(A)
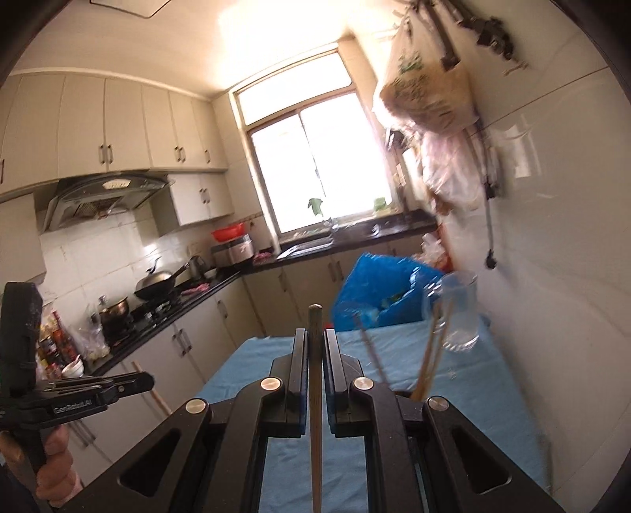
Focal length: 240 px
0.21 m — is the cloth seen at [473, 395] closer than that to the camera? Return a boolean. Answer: false
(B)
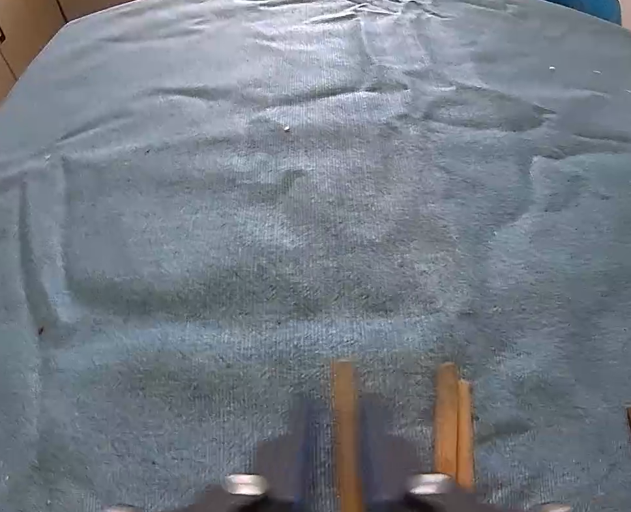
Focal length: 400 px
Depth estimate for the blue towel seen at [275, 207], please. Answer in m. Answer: around 0.17 m
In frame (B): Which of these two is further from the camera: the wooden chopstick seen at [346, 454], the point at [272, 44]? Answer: the point at [272, 44]
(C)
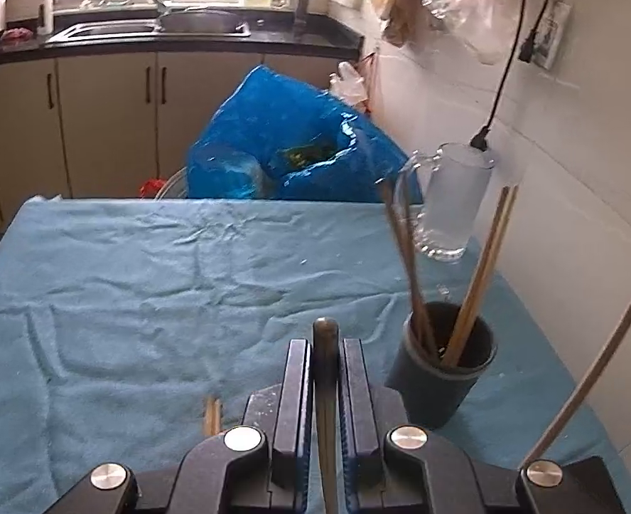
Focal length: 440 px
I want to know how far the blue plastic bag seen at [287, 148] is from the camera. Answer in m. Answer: around 0.92 m
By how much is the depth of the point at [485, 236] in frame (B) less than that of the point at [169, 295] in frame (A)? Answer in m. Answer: 1.23 m
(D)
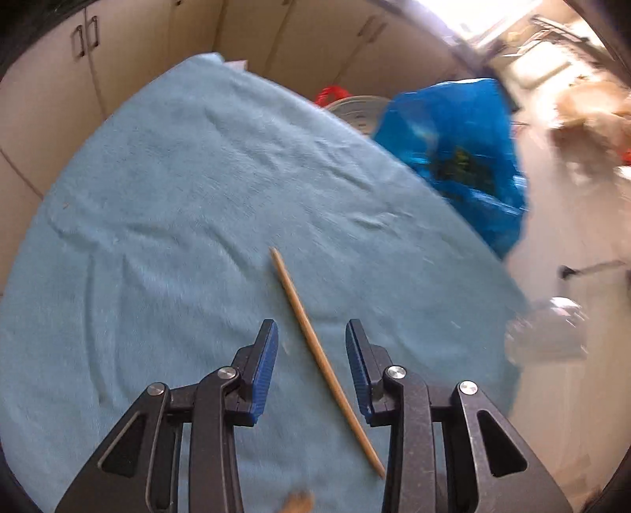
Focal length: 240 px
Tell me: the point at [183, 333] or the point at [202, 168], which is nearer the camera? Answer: the point at [183, 333]
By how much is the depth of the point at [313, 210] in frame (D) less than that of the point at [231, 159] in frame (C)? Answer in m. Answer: 0.65 m
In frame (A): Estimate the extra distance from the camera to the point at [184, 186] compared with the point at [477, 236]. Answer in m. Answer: around 1.00 m
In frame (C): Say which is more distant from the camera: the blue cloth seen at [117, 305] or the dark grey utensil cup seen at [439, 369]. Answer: the blue cloth
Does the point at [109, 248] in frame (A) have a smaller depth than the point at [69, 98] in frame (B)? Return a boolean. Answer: false
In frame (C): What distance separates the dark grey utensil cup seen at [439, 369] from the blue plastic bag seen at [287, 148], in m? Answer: around 0.69 m
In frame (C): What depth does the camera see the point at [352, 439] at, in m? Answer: around 0.08 m
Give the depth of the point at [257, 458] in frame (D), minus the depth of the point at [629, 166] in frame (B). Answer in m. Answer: -0.05 m
